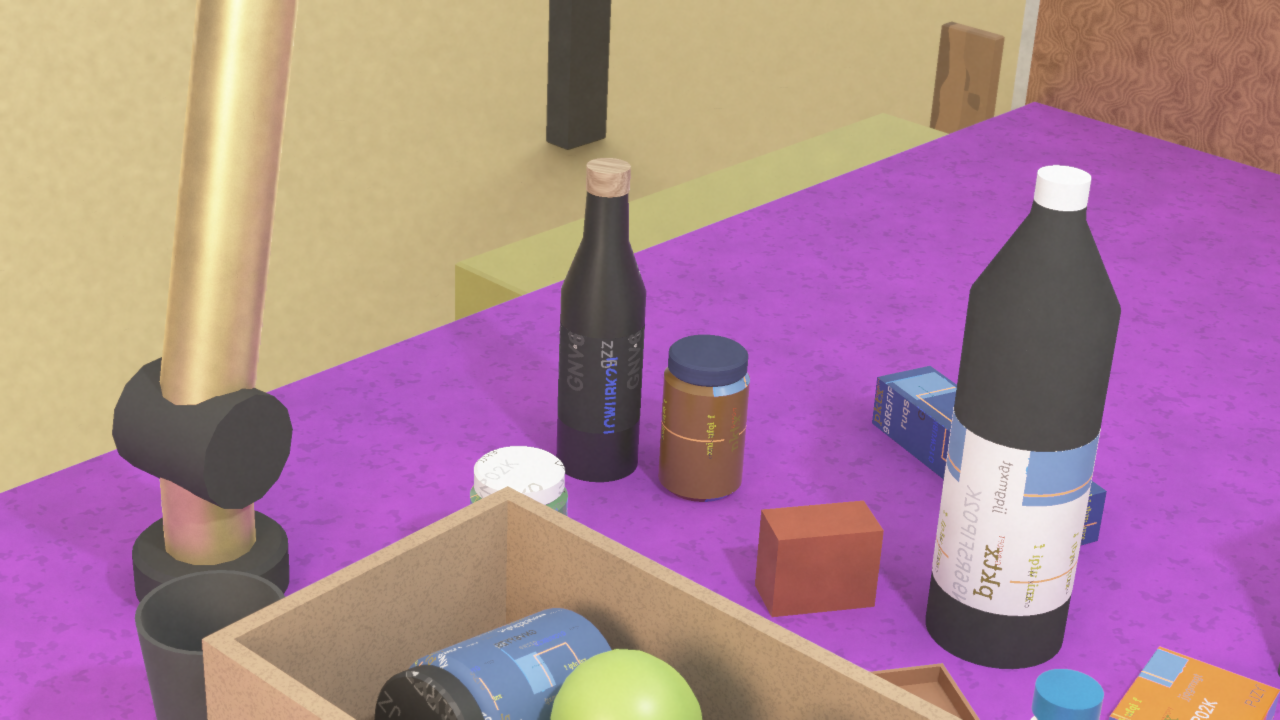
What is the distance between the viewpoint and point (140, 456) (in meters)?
1.145

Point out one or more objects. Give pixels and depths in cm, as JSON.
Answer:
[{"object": "block", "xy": [818, 558], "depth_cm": 119.5}, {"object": "jar", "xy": [704, 418], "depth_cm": 129.6}]

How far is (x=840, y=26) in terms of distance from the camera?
5426 mm

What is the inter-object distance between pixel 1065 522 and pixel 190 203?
552 mm

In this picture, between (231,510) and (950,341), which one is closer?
(231,510)

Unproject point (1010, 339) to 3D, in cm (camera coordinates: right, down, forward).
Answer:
(21.2, -1.2, 107.5)

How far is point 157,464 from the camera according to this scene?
1137 millimetres

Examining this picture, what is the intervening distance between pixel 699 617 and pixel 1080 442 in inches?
11.95

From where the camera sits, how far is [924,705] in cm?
85.0

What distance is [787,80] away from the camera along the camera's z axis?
4.955 metres

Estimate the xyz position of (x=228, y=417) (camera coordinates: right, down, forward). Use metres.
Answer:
(-0.244, 0.034, 1.114)

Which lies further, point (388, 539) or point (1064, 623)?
point (388, 539)

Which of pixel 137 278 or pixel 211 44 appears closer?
pixel 211 44

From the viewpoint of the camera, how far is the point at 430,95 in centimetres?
471.7

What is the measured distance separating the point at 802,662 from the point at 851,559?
1.061ft

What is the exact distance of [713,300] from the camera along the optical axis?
1640 millimetres

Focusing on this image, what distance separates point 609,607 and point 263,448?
0.955 feet

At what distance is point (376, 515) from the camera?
1297 millimetres
